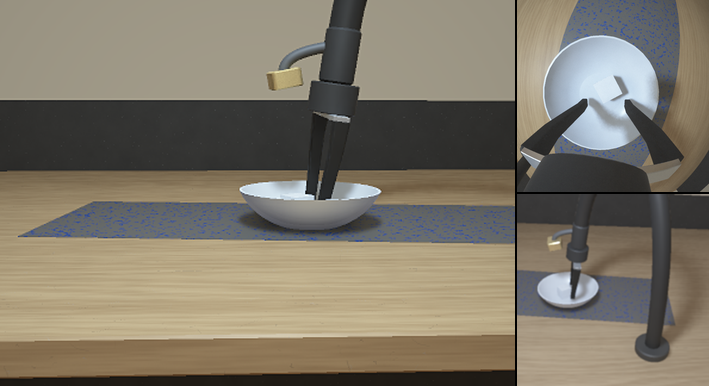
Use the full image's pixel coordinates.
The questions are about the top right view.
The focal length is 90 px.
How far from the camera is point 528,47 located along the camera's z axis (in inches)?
5.51

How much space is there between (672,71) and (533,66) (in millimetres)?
316

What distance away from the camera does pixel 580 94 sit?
17.1cm

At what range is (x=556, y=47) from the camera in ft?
0.497

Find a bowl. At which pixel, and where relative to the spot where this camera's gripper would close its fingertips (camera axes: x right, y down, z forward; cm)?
(579, 81), offset (-5.0, -3.9, 0.6)

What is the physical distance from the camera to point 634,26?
15.8cm

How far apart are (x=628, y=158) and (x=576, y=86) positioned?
22.6cm

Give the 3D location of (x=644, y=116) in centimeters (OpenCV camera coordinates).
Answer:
(3.6, 2.3, 10.1)

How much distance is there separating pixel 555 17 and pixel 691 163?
2.633ft

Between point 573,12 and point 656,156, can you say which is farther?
point 573,12

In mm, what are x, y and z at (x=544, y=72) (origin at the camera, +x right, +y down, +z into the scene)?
(-143, -50, 158)

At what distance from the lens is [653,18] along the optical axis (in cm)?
15.5

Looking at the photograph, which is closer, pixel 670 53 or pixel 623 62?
pixel 623 62

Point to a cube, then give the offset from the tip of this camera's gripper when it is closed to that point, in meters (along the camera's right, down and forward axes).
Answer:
(607, 88), offset (0.004, -0.022, -0.018)

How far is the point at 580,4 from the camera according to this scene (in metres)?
0.134

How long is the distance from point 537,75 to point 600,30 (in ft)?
0.538

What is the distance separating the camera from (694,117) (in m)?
0.221

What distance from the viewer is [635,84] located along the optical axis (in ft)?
0.546
